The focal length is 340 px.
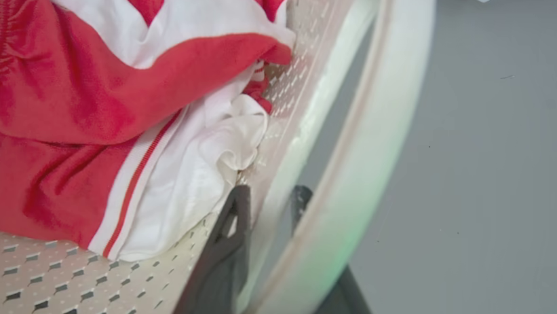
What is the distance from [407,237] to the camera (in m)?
0.448

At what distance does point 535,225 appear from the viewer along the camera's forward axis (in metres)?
0.470

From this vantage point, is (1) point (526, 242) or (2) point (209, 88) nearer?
(2) point (209, 88)

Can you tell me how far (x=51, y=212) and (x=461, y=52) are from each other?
0.500 m

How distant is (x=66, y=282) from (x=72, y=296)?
0.035ft

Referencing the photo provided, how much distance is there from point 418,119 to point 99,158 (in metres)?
0.400

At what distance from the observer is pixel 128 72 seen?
0.534 feet

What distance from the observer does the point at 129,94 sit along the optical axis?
0.518 ft

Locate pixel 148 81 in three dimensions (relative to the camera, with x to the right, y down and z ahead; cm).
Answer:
(-6.3, -3.7, 15.9)

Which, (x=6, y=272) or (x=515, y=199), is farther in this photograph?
(x=515, y=199)

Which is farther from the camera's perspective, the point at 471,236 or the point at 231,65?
the point at 471,236

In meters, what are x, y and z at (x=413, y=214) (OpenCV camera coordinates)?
(0.180, 0.077, 0.450)

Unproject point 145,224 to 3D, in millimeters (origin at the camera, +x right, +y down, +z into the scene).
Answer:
(-73, 37, 176)

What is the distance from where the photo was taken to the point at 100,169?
17.1 centimetres

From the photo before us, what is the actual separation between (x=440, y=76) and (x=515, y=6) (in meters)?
0.153

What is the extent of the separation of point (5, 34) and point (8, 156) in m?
0.061

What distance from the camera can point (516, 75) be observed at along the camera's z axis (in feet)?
1.548

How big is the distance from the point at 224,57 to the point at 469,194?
0.421m

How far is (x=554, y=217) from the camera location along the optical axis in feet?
1.552

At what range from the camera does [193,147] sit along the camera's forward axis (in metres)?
0.168

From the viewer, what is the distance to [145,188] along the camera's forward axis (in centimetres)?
17.3
